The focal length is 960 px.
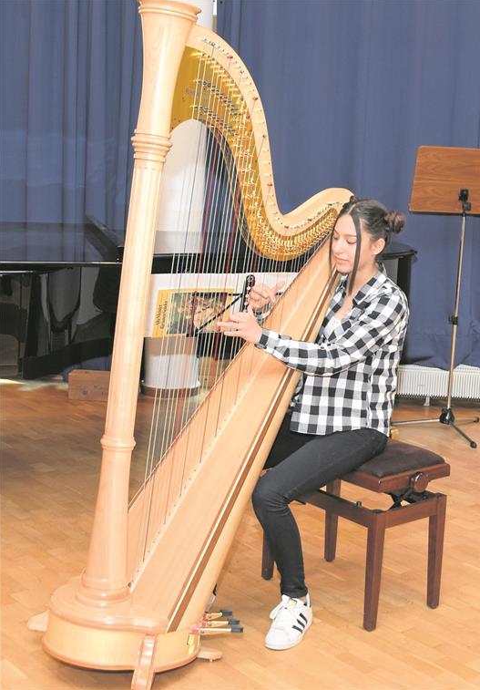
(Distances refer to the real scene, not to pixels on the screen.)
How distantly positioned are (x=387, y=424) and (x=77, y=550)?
1020 millimetres

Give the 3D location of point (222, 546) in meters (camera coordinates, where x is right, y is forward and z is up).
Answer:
(-0.04, 2.17, -0.46)

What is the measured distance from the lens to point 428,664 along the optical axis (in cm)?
232

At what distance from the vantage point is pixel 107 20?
5015mm

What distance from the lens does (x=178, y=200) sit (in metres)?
4.85

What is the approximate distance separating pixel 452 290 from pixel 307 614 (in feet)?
9.70

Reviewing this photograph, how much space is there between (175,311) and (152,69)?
4.33 ft

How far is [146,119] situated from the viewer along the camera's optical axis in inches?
71.8

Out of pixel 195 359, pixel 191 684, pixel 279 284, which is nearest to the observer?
pixel 191 684

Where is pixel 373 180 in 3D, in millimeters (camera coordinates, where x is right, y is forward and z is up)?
(707, 5058, 870)

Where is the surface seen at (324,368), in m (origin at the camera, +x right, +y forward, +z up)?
(0.21, 2.41, -0.06)

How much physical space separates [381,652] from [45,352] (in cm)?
135

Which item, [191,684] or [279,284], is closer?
[191,684]

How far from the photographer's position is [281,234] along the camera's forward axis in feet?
8.53

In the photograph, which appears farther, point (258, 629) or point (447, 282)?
point (447, 282)

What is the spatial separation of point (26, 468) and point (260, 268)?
1.16 metres

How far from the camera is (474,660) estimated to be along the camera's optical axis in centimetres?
236

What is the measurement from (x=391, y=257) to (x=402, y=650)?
2.11m

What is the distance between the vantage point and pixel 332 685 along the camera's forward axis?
2.20 metres

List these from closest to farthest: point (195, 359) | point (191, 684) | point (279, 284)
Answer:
point (191, 684) → point (279, 284) → point (195, 359)

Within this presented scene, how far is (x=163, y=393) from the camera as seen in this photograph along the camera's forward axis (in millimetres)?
4844

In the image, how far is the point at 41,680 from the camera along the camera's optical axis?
214cm

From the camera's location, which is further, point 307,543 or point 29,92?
point 29,92
